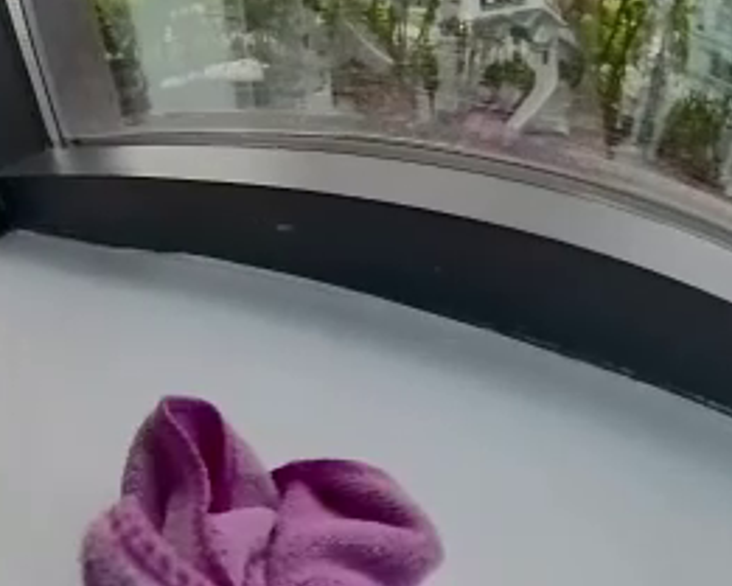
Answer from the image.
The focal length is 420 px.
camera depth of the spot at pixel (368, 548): 9.3 centimeters.
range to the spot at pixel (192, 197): 22.7 centimeters.
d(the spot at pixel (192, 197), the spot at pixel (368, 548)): 20.4 centimeters.
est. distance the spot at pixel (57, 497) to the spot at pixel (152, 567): 10.7 centimeters.
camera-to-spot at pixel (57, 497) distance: 11.6 centimeters.
